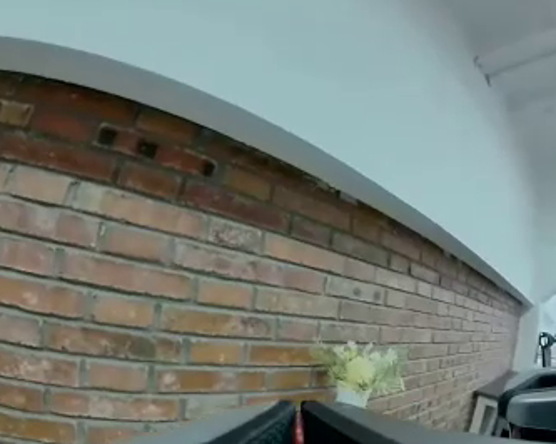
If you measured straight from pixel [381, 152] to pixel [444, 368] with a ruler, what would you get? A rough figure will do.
Close to 100 cm.
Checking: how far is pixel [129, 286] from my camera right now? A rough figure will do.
Somewhere near 39 cm.
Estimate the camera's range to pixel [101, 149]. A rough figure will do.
Looks like 41 cm.
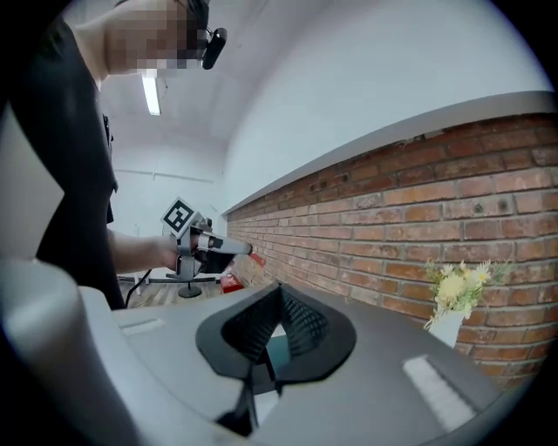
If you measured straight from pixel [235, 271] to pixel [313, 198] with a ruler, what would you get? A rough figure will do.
Close to 166 cm.
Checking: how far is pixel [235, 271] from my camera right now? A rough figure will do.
Somewhere near 180 cm.
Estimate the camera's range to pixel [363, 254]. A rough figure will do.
Looks like 43 cm.
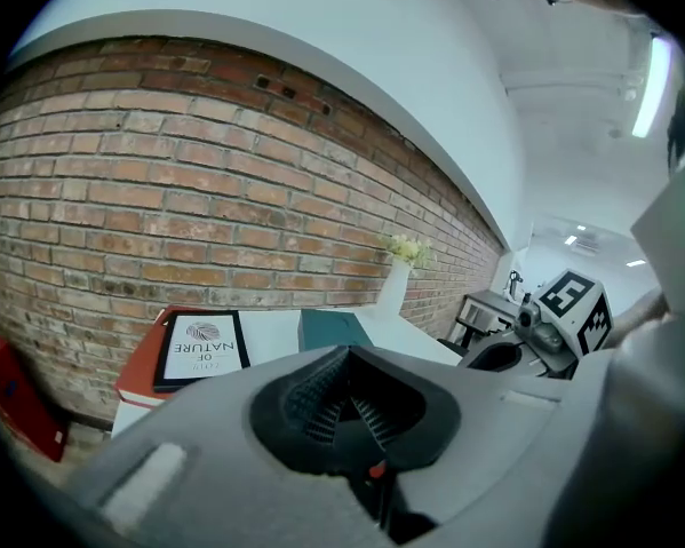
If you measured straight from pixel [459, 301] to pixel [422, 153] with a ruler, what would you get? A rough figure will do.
Close to 138 cm.
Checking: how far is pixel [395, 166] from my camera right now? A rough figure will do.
Somewhere near 57 cm.
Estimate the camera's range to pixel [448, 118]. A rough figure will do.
Looks like 45 cm.
